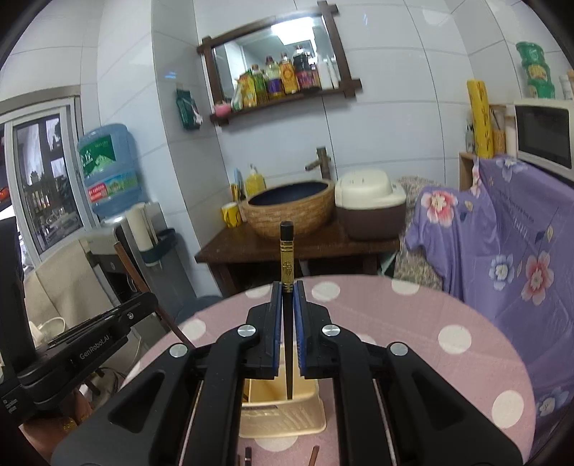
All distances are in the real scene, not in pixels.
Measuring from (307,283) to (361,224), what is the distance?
247 mm

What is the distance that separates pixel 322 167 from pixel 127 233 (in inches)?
34.93

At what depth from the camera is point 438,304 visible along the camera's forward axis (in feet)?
1.20

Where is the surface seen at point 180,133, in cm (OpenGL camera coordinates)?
(-46.7, 43.1, -82.4)

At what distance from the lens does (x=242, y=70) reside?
36.63 inches

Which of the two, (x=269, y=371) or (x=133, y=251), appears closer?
(x=269, y=371)

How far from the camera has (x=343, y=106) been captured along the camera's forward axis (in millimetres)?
908

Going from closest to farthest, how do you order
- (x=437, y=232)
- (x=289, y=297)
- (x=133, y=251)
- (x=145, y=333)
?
(x=289, y=297)
(x=437, y=232)
(x=133, y=251)
(x=145, y=333)

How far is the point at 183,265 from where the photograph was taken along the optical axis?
101.0cm

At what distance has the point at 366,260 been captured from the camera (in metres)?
0.73

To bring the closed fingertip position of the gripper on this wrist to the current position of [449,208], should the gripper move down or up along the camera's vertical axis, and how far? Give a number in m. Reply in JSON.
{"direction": "up", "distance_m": 0.110}

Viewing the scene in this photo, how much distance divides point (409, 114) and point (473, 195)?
0.50m

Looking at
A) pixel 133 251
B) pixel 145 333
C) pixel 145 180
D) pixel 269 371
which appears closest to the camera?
pixel 269 371

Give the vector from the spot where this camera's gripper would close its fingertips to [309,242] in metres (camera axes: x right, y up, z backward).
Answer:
(0.078, -0.001, -0.635)

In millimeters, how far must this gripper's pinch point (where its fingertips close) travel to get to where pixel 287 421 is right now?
186

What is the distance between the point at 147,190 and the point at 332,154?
910mm

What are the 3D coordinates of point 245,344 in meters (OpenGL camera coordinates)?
(-0.014, -0.039, -0.069)

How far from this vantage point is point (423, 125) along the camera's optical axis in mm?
844

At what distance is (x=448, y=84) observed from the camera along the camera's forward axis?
69.6 cm

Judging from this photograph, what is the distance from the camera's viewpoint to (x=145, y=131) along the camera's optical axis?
0.74m

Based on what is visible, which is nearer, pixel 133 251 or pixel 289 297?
pixel 289 297

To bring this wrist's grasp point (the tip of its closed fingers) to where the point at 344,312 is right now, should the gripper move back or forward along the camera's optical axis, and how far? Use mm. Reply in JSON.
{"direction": "forward", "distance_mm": 305}

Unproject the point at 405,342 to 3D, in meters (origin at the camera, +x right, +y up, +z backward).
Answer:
(0.212, -0.198, -0.318)

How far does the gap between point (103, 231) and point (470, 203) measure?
1.38 meters

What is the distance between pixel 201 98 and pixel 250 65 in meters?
0.31

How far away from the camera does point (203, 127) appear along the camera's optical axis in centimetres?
98.0

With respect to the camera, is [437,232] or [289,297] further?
[437,232]
